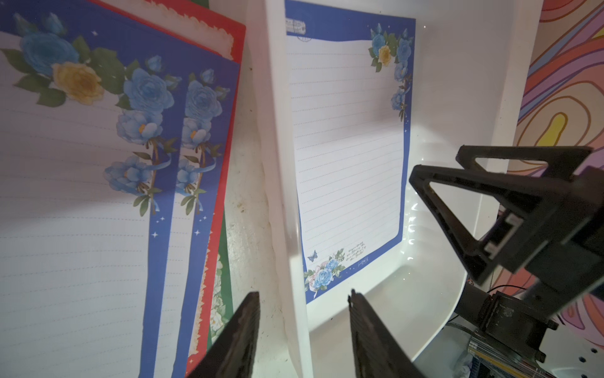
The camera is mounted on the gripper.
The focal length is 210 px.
offset from gripper axis to the close stationery paper @ <349, 49> (centimeters): right 4.0, up 10.4
the close stationery paper @ <349, 49> approach depth from the fingertips (centimeters): 14.9
